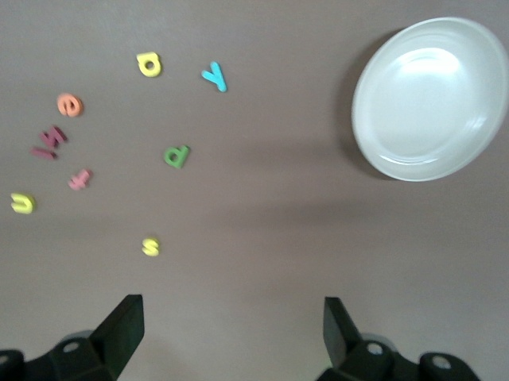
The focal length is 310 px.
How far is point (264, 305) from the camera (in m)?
0.506
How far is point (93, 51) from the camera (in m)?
0.366
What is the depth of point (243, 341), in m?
0.530
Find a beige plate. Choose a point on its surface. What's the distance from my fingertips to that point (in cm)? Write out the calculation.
Where the fingertips would meet: at (236, 303), depth ≈ 16.4 cm
Beige plate: at (429, 98), depth ≈ 39.9 cm
Forward = object depth - fingertip depth = 39.9 - 16.4 = 23.5 cm
Right of the fingertips ≈ 23.7 cm
Down from the fingertips ≈ -18.2 cm
Distance = √(forward² + right² + down²) = √(23.5² + 23.7² + (-18.2)²) = 38.0 cm
